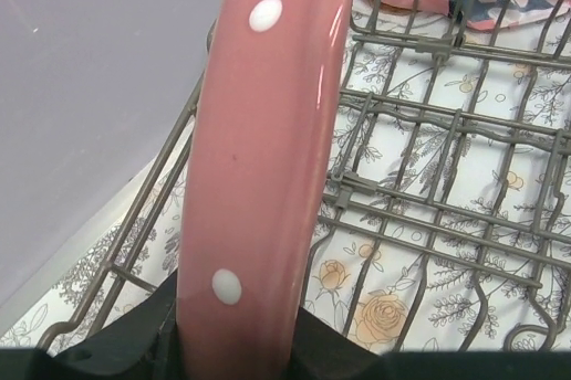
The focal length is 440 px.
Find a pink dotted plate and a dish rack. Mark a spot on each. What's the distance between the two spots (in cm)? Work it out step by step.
Pink dotted plate: pixel (262, 136), depth: about 7.4 cm
Dish rack: pixel (494, 243), depth: about 25.3 cm
Gap in the image plane: about 15.3 cm
Depth gap = 25.3 - 7.4 = 17.9 cm
Distance = sqrt(gap in the image plane^2 + depth gap^2) = sqrt(15.3^2 + 17.9^2) = 23.5 cm
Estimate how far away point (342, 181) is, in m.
0.289
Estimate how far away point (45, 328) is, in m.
0.301
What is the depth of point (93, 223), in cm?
33.6
